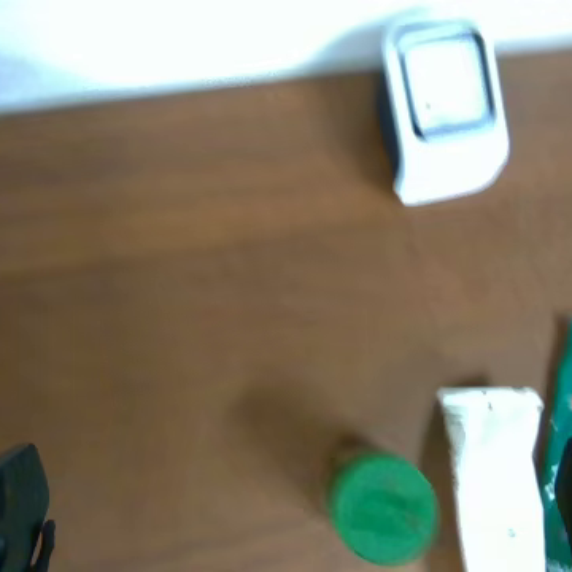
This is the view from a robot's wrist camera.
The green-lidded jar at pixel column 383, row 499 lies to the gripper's right.
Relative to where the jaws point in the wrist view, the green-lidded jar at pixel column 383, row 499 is 7.7 inches down.
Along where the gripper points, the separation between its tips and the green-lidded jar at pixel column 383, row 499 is 6.5 inches.
